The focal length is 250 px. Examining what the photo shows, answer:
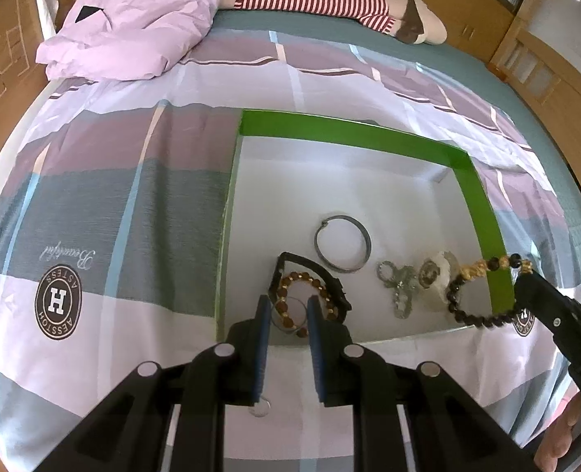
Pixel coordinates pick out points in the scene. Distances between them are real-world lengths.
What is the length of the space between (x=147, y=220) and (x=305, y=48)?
473 millimetres

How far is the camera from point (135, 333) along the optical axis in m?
0.18

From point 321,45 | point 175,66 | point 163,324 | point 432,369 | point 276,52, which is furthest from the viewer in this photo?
point 321,45

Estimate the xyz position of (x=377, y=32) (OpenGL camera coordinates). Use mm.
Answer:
(302, 707, -629)

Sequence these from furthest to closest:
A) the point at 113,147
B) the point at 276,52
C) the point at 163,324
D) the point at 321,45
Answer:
the point at 321,45
the point at 276,52
the point at 113,147
the point at 163,324

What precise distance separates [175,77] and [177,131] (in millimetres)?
160

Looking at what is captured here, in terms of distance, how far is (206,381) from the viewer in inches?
2.47

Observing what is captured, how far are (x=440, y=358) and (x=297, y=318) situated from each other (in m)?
0.16

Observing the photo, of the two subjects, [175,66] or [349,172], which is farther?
[175,66]

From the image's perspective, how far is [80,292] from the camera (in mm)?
184

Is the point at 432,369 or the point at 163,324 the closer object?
the point at 432,369

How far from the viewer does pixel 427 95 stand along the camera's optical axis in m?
0.44

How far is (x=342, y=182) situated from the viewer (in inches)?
11.12

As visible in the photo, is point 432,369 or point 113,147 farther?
point 113,147

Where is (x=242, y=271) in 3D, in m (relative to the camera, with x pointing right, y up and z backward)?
(-0.043, -0.032, -0.222)

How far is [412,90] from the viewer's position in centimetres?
43.3

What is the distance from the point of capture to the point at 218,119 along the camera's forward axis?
303mm

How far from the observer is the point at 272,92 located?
0.35 meters

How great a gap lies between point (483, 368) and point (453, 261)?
0.476 ft

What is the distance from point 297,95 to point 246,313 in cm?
32.3

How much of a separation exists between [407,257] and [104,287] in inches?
12.29

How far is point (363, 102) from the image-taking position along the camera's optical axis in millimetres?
368

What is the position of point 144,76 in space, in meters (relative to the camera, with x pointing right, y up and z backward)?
(-0.248, 0.274, -0.316)
